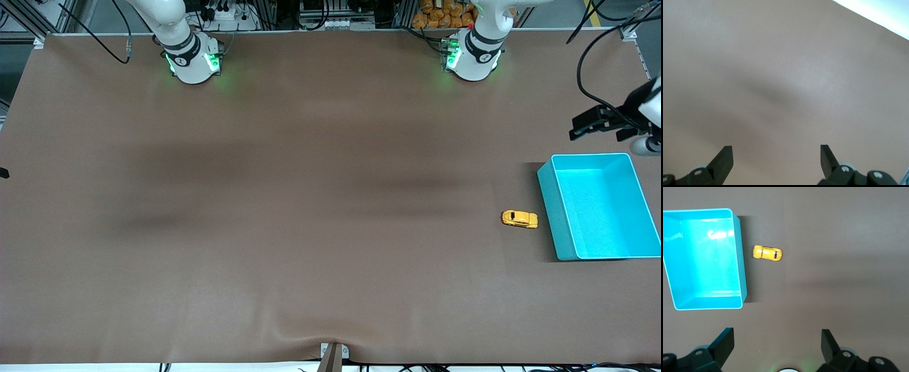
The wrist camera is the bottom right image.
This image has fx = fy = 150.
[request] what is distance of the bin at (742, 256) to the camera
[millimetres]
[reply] around 550 mm
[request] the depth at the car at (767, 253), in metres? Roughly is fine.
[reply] around 0.54 m
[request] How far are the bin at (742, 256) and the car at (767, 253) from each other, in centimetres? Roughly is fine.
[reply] around 10 cm
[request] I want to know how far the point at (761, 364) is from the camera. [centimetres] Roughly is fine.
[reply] around 69 cm
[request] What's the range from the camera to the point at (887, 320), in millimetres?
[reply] around 634 mm
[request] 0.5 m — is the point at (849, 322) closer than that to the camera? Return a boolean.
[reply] false
